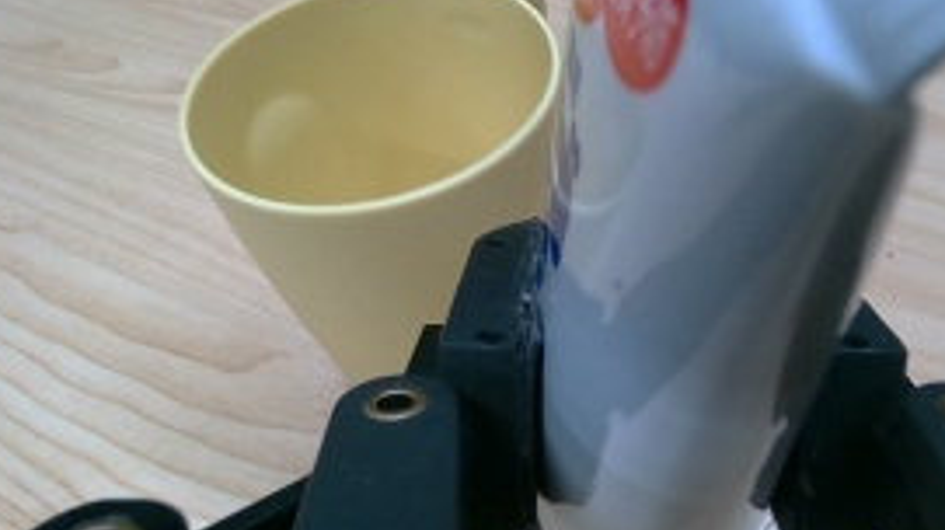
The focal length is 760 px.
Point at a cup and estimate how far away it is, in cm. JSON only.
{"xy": [364, 120], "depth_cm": 21.9}
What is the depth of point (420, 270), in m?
0.162
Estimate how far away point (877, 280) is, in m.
0.251
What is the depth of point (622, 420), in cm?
7.2
